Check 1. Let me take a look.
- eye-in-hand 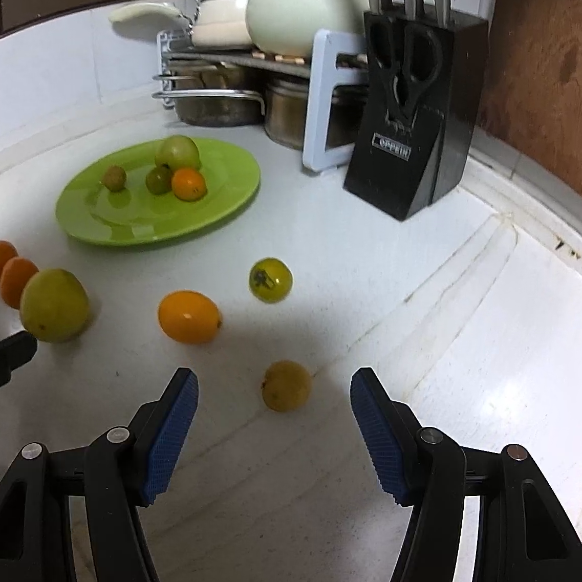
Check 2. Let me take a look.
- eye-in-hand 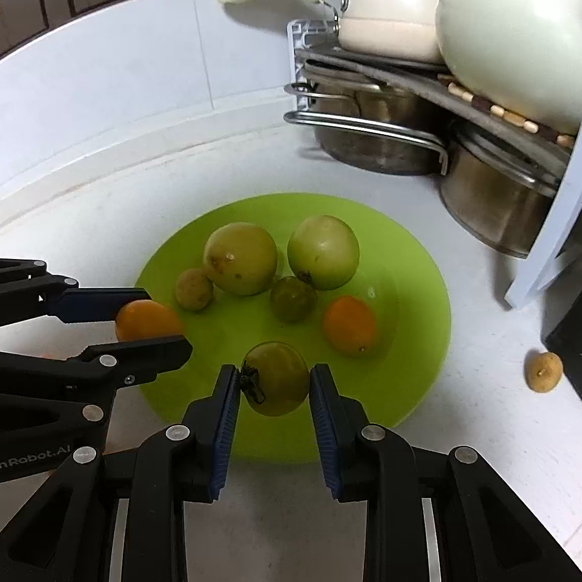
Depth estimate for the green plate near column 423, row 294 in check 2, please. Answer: 196 mm.
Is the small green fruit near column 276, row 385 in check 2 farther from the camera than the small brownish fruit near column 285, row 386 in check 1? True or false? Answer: False.
